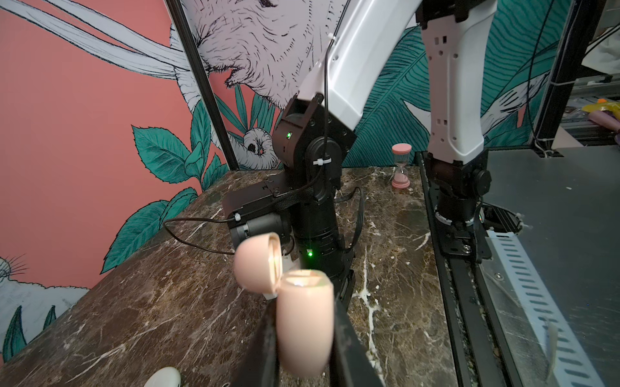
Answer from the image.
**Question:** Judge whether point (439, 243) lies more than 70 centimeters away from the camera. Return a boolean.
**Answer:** False

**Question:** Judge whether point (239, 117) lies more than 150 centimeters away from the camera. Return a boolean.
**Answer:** False

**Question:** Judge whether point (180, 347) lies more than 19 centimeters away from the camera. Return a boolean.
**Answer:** True

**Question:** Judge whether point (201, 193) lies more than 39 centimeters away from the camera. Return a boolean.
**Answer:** True

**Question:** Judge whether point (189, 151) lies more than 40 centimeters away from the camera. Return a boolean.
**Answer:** True

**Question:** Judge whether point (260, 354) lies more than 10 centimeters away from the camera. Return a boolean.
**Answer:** False

